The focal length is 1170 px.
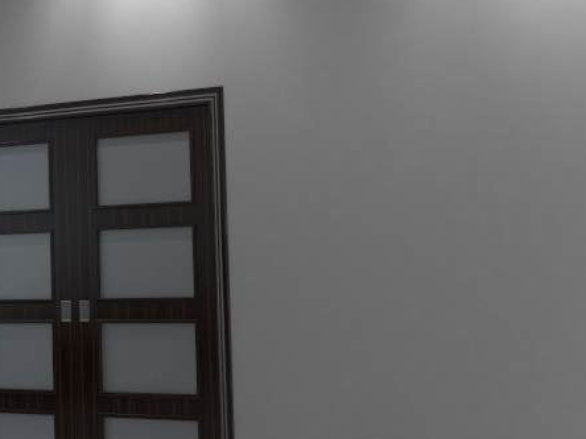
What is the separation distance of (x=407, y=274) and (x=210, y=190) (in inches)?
41.1

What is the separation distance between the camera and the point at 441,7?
16.1ft

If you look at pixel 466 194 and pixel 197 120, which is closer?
pixel 466 194

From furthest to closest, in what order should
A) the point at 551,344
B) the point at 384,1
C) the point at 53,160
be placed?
1. the point at 53,160
2. the point at 384,1
3. the point at 551,344

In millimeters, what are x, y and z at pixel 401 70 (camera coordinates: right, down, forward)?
(467, -640, 4993)

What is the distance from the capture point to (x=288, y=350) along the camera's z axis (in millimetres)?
5230

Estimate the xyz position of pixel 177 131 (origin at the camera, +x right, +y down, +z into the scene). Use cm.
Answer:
(-54, -42, 550)

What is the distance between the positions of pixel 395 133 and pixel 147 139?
1286 millimetres

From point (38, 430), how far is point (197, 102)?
1.85 meters

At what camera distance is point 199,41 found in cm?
543

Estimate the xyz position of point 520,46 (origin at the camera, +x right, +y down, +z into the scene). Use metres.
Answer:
(0.93, -0.71, 4.76)

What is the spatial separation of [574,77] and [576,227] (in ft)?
1.97

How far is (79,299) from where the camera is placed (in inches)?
226

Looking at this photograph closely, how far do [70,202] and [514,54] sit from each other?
7.62 ft

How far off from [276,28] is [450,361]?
1667mm

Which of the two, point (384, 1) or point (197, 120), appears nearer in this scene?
point (384, 1)

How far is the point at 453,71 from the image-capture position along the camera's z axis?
16.0 ft

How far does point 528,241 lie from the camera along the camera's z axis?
4.75 meters

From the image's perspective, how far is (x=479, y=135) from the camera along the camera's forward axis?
4.84 meters

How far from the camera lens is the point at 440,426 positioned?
4919mm

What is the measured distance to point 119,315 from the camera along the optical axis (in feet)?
18.5

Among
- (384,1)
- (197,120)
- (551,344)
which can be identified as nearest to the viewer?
(551,344)
